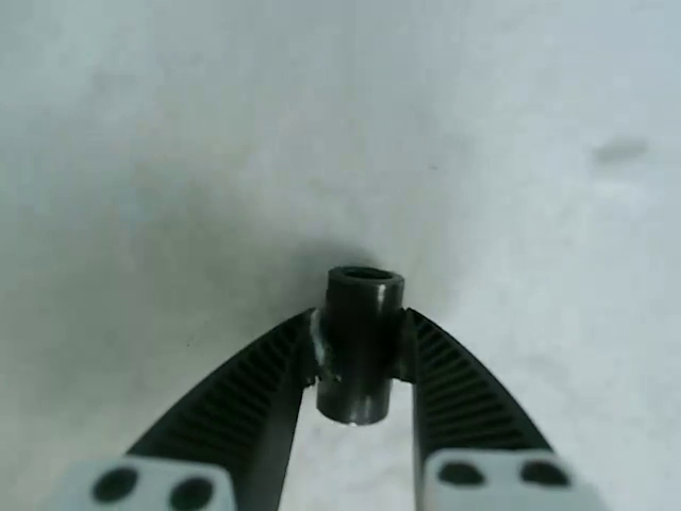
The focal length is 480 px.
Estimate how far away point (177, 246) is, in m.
0.143
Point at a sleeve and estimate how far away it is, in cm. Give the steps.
Position in the image: (361, 352)
Opposite edges: (339, 421), (367, 267)
Size in the image = sqrt((367 - 339)^2 + (421 - 267)^2) = 157 px
Actual size ≈ 4.3 cm
Distance = focal length * actual size / size in the image = 480 * 4.3 / 157 = 13.1 cm
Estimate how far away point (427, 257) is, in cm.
14.3
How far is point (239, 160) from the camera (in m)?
0.138
